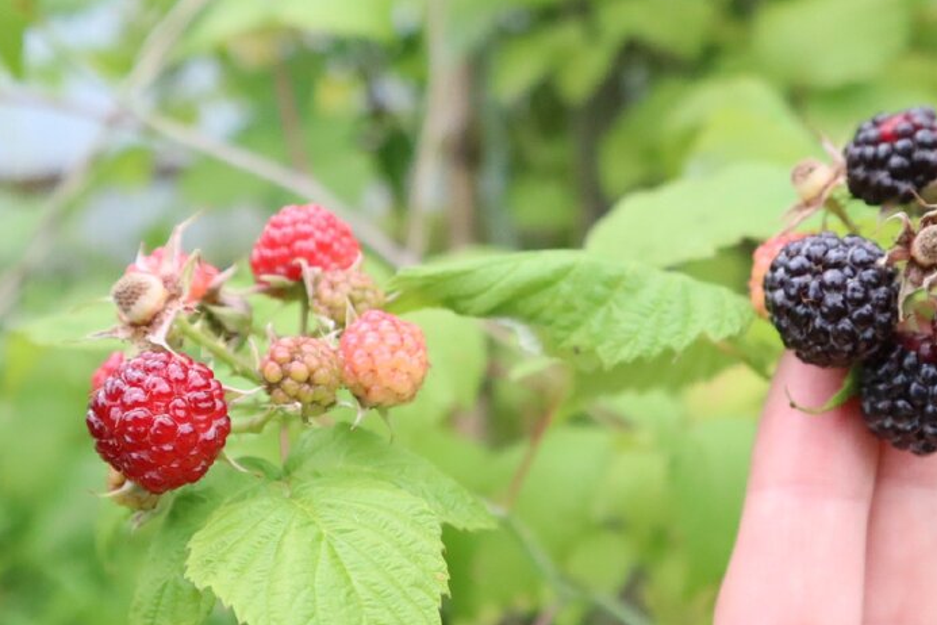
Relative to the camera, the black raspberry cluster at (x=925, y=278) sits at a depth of 8.1 in.
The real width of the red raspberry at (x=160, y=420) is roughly 0.7 in.
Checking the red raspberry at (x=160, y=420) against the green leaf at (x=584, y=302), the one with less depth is the red raspberry.
